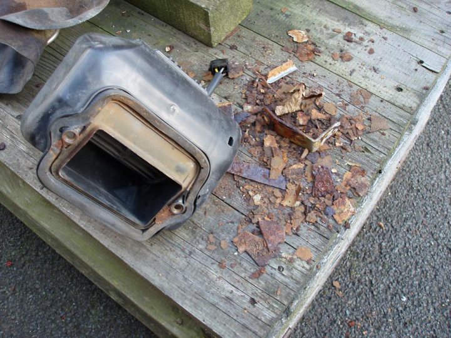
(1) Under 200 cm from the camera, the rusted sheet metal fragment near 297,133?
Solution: Yep
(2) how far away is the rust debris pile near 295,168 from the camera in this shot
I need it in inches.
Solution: I'd say 30.8 in.
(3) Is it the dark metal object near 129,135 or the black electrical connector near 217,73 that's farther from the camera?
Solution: The black electrical connector is the farther one.
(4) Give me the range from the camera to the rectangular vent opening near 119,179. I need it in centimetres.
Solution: 72.9 cm.
